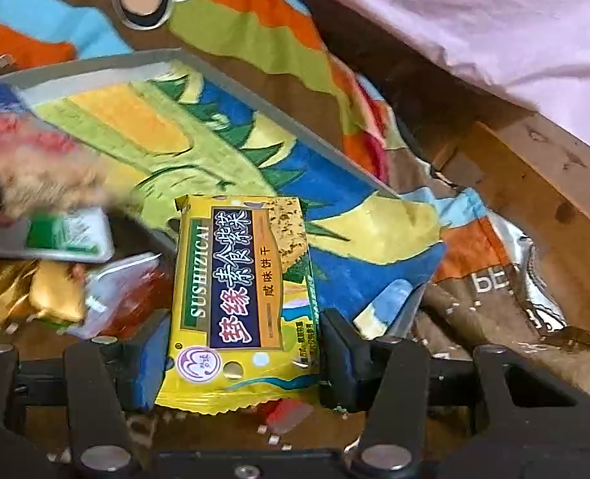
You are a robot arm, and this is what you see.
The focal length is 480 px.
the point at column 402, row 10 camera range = 63.4 cm
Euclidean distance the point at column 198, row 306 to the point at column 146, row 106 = 35.7 cm
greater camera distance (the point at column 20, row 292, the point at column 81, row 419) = the point at column 20, row 292
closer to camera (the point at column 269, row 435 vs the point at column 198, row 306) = the point at column 198, row 306
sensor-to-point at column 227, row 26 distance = 54.5 cm
